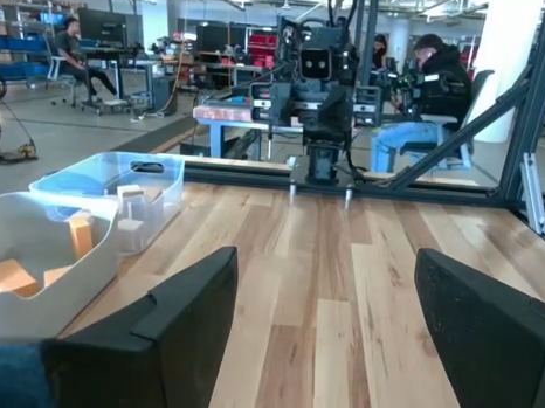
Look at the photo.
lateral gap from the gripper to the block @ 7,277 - 0.289 meters to the left
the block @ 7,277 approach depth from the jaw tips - 0.213 meters
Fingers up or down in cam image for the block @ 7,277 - down
